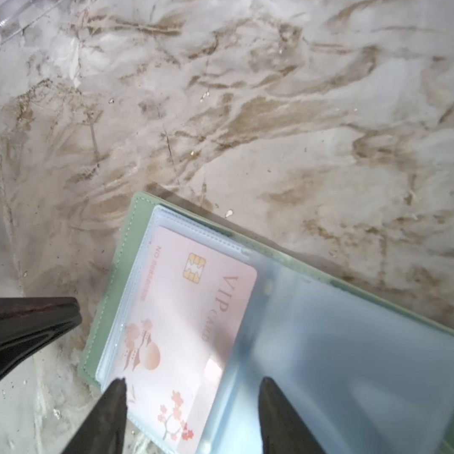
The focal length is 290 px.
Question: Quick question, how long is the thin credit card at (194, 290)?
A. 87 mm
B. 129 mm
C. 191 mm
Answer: A. 87 mm

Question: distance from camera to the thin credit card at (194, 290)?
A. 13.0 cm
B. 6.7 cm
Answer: A. 13.0 cm

